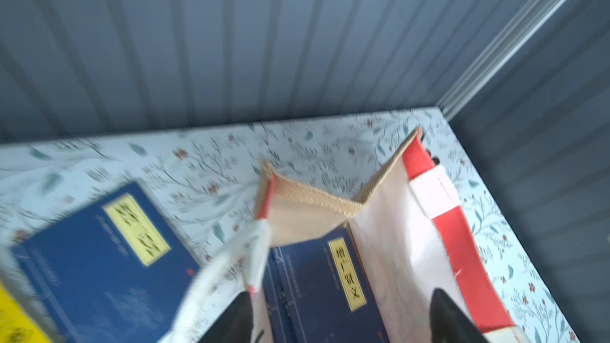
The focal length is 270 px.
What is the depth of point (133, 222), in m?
0.347
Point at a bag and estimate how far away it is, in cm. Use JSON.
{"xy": [404, 217], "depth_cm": 26.8}
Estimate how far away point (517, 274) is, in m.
0.523
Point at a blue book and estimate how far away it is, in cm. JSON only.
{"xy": [108, 266], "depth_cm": 31.7}
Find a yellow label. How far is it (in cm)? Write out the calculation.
Location: (130, 219)
Edges: (115, 199), (158, 258)
Size in pixels = sqrt((158 - 115)^2 + (258 - 199)^2) = 73 px
Physical size: about 9.6 cm
Distance from the camera = focal length * physical size / size in pixels = 270 * 9.6 / 73 = 35.5 cm
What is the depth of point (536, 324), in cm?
48.1
